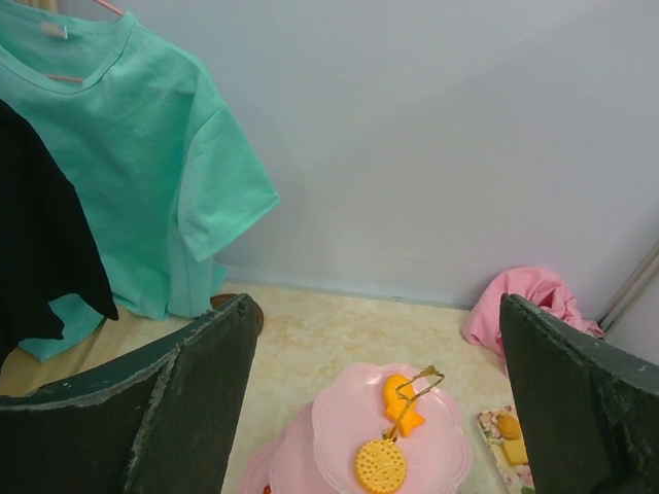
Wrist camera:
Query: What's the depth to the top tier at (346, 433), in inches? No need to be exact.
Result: 16 inches
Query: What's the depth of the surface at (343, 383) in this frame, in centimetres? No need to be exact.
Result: 45 centimetres
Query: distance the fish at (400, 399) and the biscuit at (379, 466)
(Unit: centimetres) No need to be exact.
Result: 7 centimetres
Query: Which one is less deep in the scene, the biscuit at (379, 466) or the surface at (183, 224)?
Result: the biscuit at (379, 466)
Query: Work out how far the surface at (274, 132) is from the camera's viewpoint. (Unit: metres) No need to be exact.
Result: 0.71 metres
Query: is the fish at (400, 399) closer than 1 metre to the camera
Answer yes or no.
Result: yes
